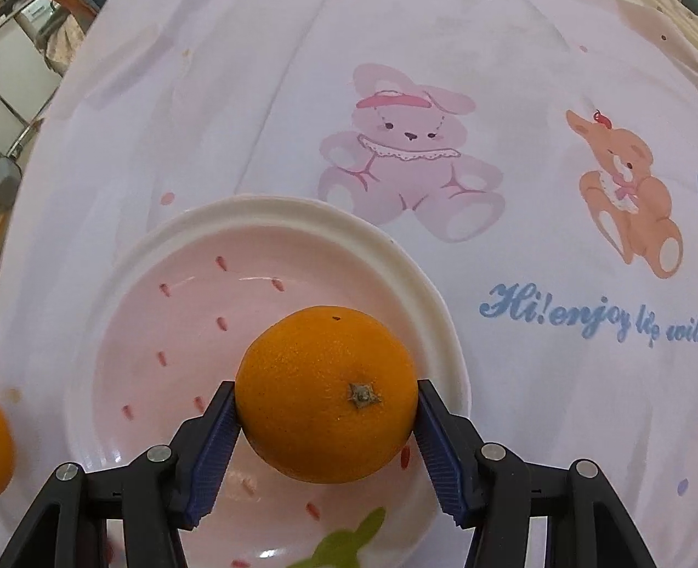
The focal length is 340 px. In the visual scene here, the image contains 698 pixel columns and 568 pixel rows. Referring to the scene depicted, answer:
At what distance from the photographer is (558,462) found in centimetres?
11.8

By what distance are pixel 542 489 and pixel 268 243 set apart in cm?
15.6

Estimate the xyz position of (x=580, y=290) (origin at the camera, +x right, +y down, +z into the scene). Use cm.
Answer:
(12.3, 0.2, 14.9)

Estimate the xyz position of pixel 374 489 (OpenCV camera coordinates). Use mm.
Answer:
(13, 88, 127)

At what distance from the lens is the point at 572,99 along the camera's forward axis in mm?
204

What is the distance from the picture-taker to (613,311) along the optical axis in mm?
142

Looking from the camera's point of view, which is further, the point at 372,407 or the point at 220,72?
the point at 220,72

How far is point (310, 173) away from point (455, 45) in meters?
0.20

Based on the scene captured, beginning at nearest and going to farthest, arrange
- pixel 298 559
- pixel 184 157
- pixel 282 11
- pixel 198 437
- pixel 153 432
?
pixel 198 437
pixel 298 559
pixel 153 432
pixel 184 157
pixel 282 11

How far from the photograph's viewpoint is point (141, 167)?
0.659 ft

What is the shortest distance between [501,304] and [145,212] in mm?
215

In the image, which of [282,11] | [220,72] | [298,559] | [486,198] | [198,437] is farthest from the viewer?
[282,11]

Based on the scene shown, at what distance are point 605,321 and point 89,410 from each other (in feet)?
0.91

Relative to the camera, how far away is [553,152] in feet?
0.60

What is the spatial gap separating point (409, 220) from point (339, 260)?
0.05 metres

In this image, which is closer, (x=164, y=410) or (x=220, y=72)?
(x=164, y=410)

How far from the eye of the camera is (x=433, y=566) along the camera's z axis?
0.11 metres

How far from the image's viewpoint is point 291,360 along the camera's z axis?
0.323 ft

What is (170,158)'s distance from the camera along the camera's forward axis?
0.20m

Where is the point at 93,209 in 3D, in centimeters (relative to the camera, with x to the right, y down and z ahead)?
(-18.2, -5.6, 18.8)

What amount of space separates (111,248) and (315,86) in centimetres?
18.3

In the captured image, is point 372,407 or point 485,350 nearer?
point 372,407

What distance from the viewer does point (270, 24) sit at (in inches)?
10.12
